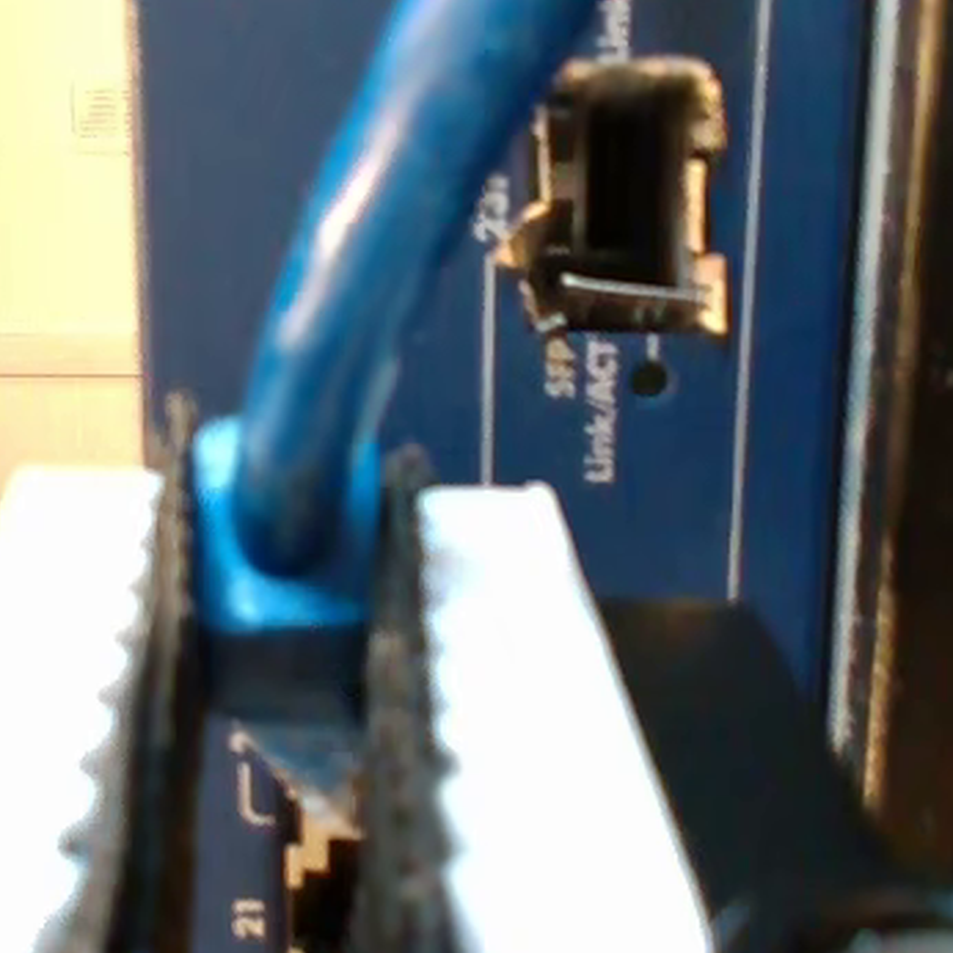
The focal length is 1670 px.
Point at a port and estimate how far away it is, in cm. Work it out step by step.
Position in the image: (604, 249)
Opposite edges: (611, 64), (611, 329)
Size in pixels = 329 - 64 = 265 px
Actual size ≈ 1.6 cm
Depth = focal length · actual size / size in pixels = 1670 · 1.6 / 265 = 10.1 cm
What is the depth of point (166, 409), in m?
0.112
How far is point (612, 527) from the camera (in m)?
0.111
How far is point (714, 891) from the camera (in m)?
0.071
